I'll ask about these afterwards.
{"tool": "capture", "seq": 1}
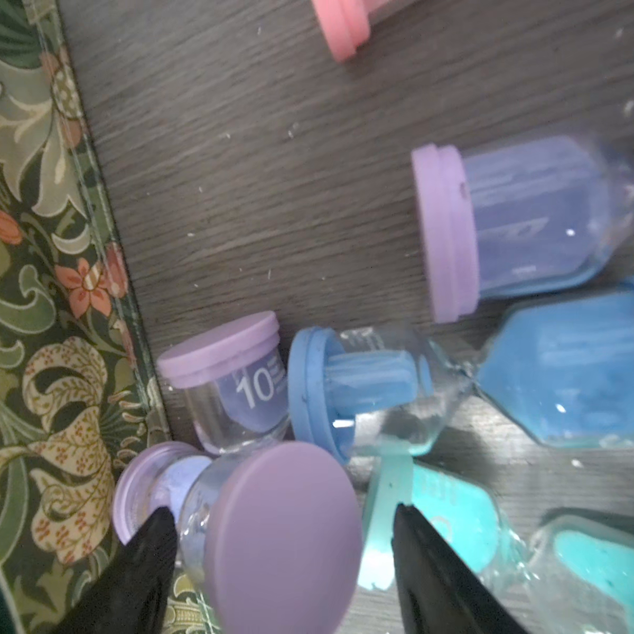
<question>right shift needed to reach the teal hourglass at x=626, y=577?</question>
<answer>Yes</answer>
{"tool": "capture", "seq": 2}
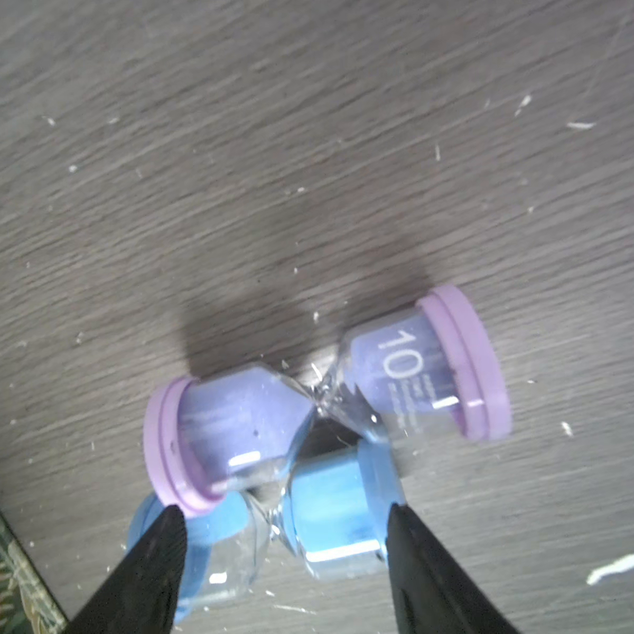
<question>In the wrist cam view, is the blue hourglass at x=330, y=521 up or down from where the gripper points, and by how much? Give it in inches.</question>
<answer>Moving 0.9 in down aligns it.</answer>
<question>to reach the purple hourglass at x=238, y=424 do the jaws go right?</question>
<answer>No</answer>
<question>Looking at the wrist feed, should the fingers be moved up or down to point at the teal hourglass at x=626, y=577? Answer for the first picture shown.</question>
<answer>Shift down.</answer>
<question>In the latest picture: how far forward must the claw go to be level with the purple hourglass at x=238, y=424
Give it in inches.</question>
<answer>1.0 in ahead.</answer>
